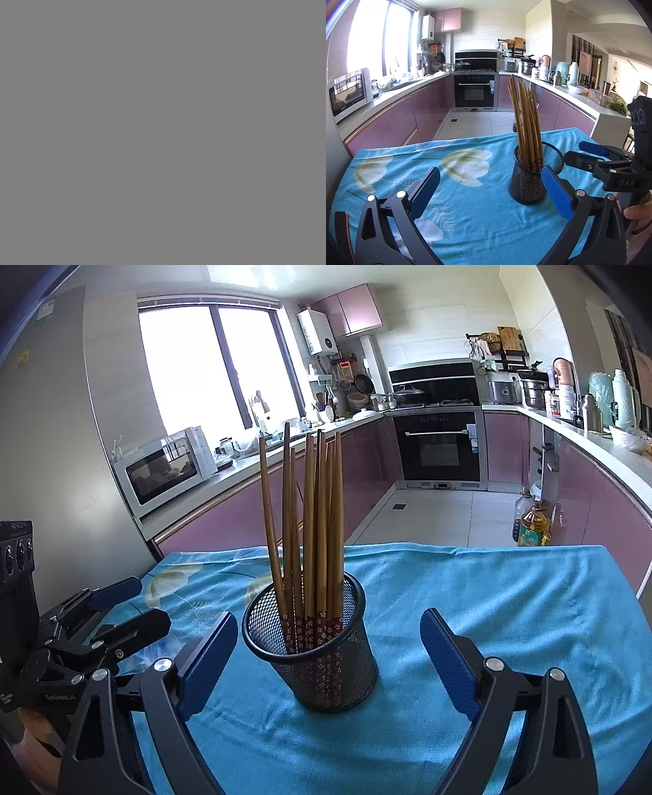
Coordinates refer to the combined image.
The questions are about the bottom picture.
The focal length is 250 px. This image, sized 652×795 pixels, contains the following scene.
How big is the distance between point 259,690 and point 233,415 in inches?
72.81

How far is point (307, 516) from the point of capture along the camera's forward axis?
0.19 meters

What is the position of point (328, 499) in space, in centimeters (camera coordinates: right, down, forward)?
(0.1, -3.6, 18.6)

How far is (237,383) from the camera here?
152.1 centimetres

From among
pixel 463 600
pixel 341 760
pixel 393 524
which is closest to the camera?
pixel 341 760

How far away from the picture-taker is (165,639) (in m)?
0.31

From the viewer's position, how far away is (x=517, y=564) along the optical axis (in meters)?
0.25

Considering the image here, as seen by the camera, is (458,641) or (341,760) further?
(341,760)

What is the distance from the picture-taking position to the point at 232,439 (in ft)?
4.76

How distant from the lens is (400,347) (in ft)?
6.35

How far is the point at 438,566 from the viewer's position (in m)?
0.30

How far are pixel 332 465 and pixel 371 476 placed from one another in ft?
6.04

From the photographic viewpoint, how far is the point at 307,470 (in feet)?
0.63

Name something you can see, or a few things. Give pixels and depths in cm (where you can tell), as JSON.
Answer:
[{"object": "black mesh cup", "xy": [322, 661]}, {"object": "blue flowered tablecloth", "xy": [509, 603], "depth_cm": 21.0}, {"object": "microwave", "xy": [168, 469], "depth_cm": 81.1}]

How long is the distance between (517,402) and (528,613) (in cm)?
229.0

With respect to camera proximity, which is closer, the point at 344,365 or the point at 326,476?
the point at 326,476

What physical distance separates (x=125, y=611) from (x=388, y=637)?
20.73 inches

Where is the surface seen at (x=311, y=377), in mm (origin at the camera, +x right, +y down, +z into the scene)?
(-148, -1584, 1942)
